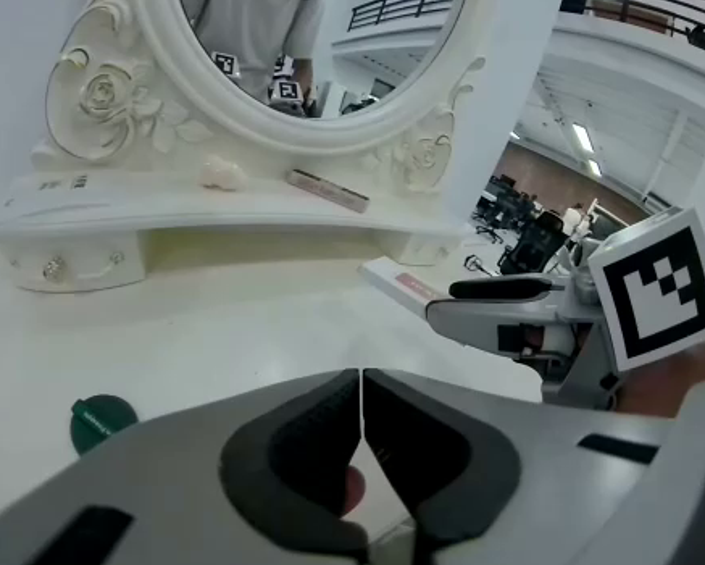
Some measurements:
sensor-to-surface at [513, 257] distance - 2580 millimetres
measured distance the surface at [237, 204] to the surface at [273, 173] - 109 millimetres
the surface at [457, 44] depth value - 290 millimetres
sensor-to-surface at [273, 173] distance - 327 millimetres
